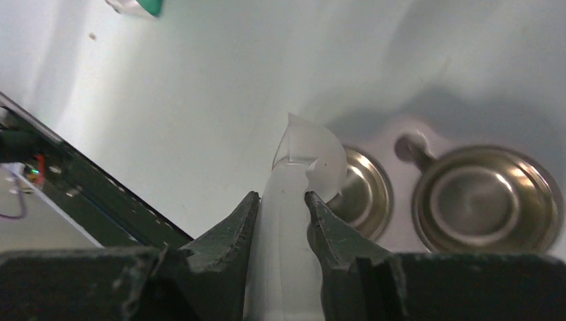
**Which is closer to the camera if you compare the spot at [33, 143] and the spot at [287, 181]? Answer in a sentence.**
Pretty sure it's the spot at [287, 181].

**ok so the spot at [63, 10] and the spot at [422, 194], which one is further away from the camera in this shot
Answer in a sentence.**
My answer is the spot at [63, 10].

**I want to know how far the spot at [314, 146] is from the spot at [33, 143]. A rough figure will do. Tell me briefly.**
About 63 cm, straight-line.

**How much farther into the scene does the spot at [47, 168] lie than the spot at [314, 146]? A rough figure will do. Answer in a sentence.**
It's 39 cm farther away.

